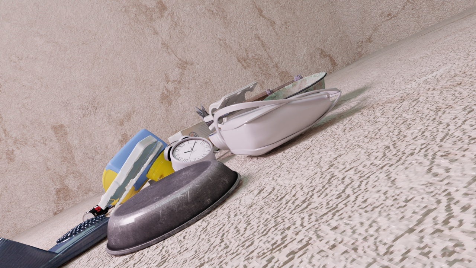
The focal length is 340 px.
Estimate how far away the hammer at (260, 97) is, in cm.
101.0
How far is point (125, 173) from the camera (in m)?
0.733
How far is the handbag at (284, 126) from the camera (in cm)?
61.2
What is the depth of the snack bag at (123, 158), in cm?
93.4
